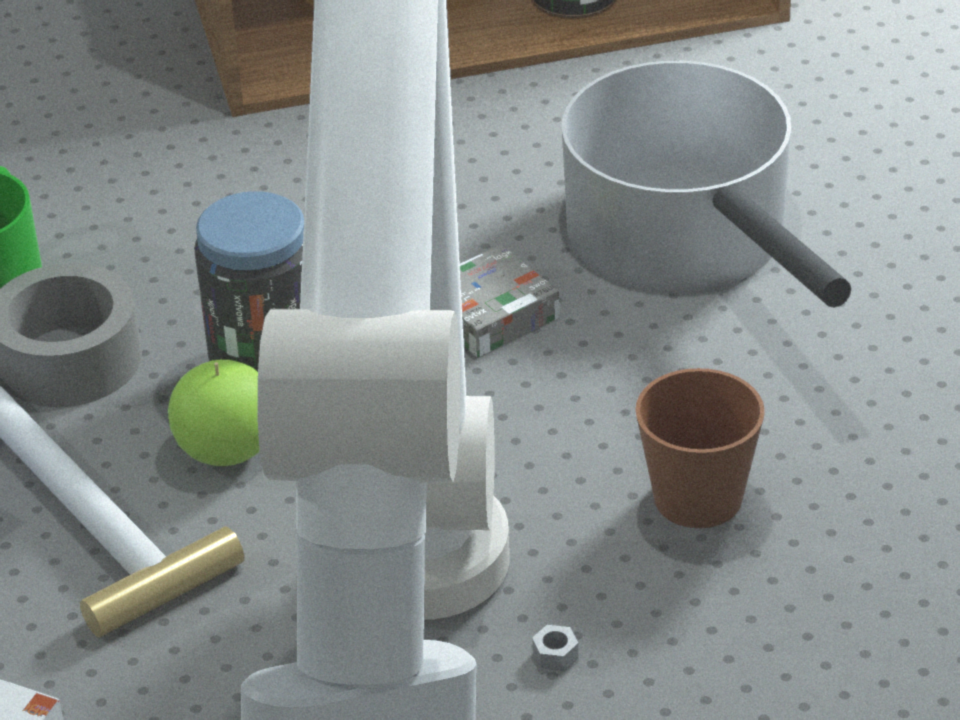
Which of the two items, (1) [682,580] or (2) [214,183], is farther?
(2) [214,183]

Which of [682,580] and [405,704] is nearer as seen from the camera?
[405,704]

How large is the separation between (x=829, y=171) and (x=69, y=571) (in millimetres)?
693

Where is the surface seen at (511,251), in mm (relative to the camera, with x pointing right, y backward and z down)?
(24, -2054, -82)

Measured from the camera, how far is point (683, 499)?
179.2 centimetres

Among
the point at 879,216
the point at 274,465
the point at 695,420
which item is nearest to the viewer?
the point at 274,465

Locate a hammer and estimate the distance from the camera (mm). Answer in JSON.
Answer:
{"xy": [115, 532], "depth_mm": 1795}

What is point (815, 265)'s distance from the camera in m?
1.831

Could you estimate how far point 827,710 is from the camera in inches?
66.24

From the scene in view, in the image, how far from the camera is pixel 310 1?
7.581 ft

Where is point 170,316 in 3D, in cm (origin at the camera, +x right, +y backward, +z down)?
(-23.0, -200.8, -3.2)

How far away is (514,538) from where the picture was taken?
5.944 ft

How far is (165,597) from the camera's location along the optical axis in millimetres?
1763

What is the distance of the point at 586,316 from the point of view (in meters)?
1.990

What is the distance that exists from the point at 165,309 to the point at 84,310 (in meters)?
0.062

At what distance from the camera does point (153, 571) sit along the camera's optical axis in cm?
176.2

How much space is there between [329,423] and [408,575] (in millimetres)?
94

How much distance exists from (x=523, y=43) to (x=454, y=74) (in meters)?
0.067
